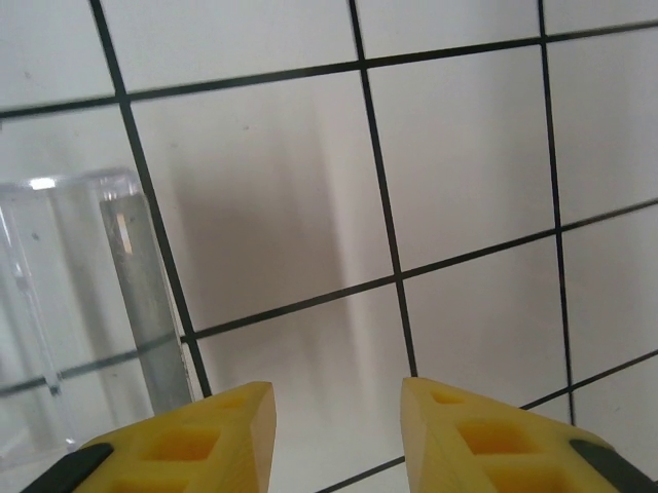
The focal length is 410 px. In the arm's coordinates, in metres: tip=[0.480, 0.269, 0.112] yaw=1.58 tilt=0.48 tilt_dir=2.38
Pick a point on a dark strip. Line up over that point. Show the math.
Dark strip: at (99, 15)
Where the gripper would land: (263, 305)
Offset right in the image ≈ -0.056 m
Offset up in the image ≈ 0.116 m
Image right, in the arm's axes = (cos(yaw), sin(yaw)) = (cos(1.58), sin(1.58)) = (-0.009, 1.000)
Image up, in the arm's axes = (-sin(yaw), cos(yaw)) = (-1.000, -0.009)
Move = offset right × image right + offset up × image up = -0.056 × (-0.009, 1.000) + 0.116 × (-1.000, -0.009) = (-0.115, -0.057) m
Goal = tip + move = (0.480, 0.269) + (-0.115, -0.057) = (0.365, 0.212) m
Length of the move = √((-0.115)² + (-0.057)²) = 0.128 m
Already lined up (within 0.02 m)? 0.128 ≥ 0.02, so no
